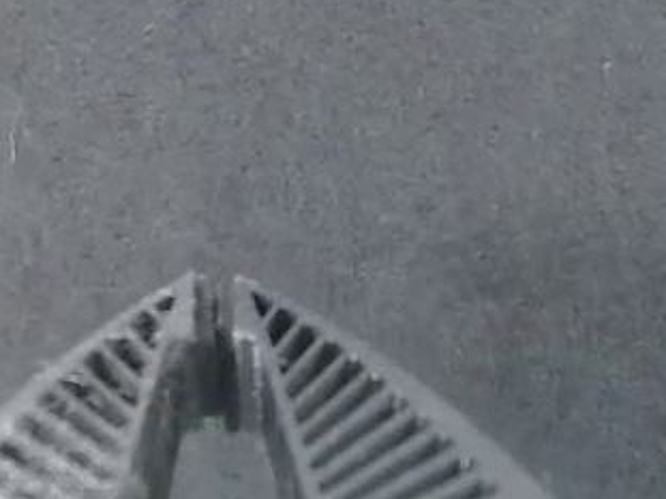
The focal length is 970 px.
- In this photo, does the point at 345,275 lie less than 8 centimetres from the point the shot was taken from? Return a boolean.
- False
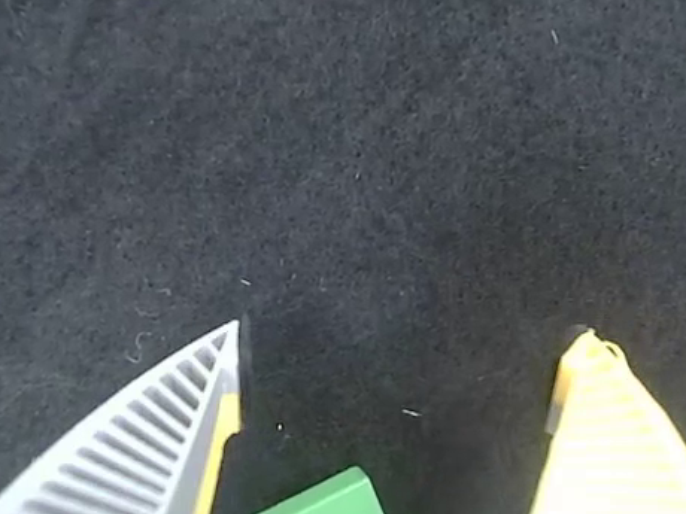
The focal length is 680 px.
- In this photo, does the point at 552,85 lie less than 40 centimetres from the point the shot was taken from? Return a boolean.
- True
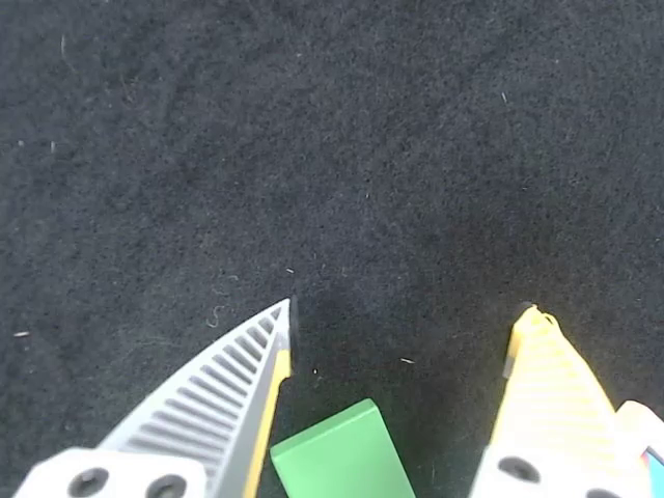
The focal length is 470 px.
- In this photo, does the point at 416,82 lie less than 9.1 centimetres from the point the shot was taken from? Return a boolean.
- False
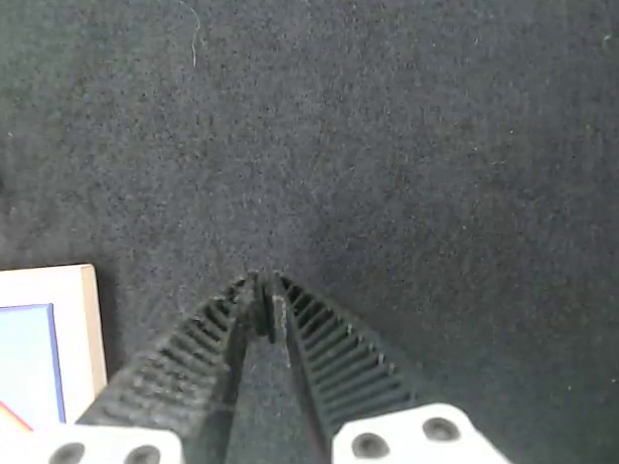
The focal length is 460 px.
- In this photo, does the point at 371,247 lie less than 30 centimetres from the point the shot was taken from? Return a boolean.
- True
